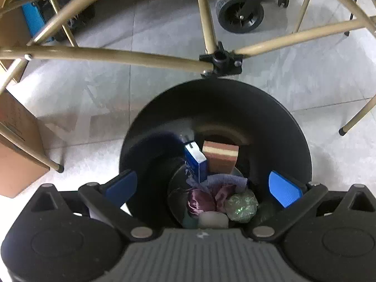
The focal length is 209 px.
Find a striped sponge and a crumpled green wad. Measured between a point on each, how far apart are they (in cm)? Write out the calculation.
Striped sponge: at (221, 155), depth ≈ 39.8 cm
Crumpled green wad: at (242, 204), depth ≈ 36.1 cm
Offset in the image plane ≈ 9.7 cm
Depth offset = 39.8 - 36.1 = 3.7 cm
Total distance = sqrt(offset in the image plane^2 + depth offset^2) = sqrt(9.7^2 + 3.7^2) = 10.4 cm
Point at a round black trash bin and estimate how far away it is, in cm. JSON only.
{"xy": [216, 107], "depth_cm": 32.8}
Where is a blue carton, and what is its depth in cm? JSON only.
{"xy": [195, 162], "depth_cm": 38.5}
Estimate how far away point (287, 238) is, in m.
0.054
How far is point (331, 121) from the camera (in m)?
0.555
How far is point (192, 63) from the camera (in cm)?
21.7
